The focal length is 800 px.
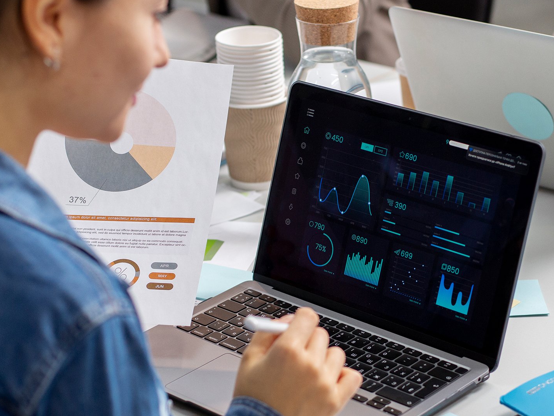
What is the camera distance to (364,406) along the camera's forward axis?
2.66 ft

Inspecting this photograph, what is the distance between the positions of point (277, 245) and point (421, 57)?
0.44 metres

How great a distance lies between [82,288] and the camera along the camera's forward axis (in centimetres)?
50

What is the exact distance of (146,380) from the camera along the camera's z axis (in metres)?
0.55

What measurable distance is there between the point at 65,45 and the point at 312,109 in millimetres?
496

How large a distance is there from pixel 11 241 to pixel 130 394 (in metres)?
0.13

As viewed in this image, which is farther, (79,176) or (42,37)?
(79,176)

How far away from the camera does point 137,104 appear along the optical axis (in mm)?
1019

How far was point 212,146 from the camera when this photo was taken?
3.37ft

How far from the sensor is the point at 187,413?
0.84 m

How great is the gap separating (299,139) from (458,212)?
9.1 inches

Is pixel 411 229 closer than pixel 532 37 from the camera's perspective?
Yes

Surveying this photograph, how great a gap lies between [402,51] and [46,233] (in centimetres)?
90

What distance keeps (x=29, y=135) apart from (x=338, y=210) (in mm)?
472

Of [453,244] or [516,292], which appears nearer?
[453,244]

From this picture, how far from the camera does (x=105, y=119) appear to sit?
61 centimetres

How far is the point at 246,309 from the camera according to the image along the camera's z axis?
984 millimetres

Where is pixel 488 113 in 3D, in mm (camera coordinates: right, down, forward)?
(325, -146, 1244)

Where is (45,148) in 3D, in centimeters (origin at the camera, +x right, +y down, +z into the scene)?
(-30, -8, 104)

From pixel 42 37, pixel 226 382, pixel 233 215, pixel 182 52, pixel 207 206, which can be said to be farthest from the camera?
pixel 182 52

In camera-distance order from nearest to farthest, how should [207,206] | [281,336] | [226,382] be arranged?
[281,336] < [226,382] < [207,206]

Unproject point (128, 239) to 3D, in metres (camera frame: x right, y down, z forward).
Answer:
(-0.19, 0.04, 1.01)

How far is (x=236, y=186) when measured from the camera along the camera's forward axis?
54.0 inches
